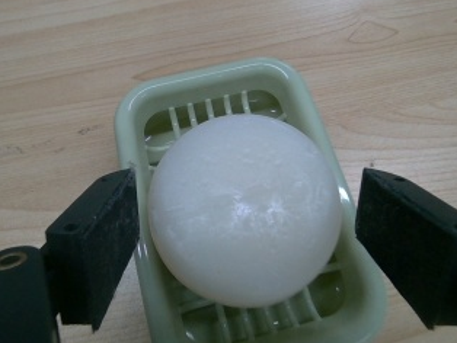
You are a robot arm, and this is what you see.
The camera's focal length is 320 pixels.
Operator: how wide would u say the white ball is
[A] 8.3 cm [B] 11.8 cm [C] 5.9 cm
Robot: C
Operator: From where this photo was taken, how far away is the pale green slotted tray?
[A] 11.4 cm [B] 19.3 cm
Robot: A
